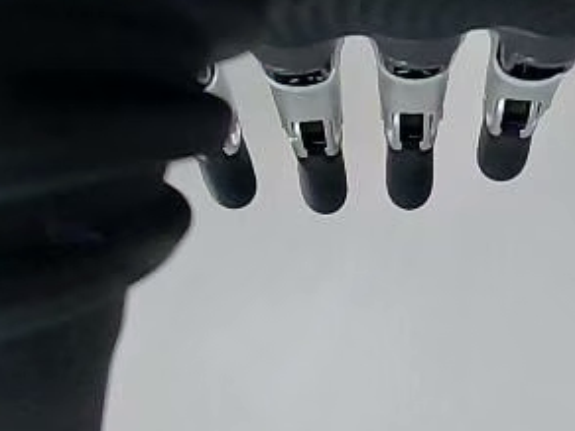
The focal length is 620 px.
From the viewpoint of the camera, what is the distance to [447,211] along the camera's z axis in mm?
467

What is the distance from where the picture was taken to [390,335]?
47.1 cm

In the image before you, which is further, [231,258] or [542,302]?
[231,258]

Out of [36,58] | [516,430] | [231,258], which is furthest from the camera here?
[231,258]

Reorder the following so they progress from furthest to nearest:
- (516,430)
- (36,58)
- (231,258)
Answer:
1. (231,258)
2. (516,430)
3. (36,58)

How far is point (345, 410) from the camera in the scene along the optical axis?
0.476 meters

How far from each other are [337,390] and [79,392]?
42.8 cm

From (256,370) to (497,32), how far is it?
1.413ft

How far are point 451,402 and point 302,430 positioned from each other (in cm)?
12.2

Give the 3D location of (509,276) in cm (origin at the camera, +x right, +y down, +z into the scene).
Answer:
(16.4, 4.5, 44.2)

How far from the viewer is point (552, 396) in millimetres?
418

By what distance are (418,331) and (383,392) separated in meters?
0.055

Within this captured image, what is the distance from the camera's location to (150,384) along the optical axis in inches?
21.56

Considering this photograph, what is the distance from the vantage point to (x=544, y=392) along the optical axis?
1.379 ft

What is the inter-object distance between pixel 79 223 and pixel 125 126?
11 mm

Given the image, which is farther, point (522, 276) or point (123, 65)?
point (522, 276)

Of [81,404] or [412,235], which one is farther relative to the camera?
[412,235]

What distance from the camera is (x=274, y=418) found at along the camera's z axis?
0.498m

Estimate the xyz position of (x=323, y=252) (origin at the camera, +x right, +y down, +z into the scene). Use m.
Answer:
(0.030, 0.030, 0.503)

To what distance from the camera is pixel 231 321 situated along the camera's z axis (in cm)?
52.6

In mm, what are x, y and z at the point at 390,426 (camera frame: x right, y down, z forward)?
(78, 161, 460)

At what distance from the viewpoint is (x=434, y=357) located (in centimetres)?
45.5
